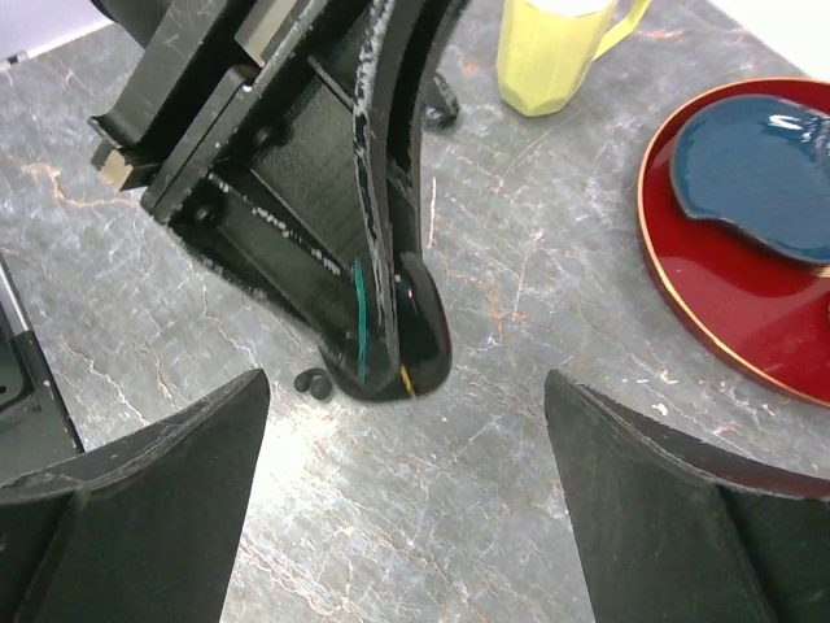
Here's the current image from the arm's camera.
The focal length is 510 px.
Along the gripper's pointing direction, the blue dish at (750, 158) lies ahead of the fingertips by 0.28 metres.
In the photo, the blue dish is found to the right of the gripper.
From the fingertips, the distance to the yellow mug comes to 0.33 metres.
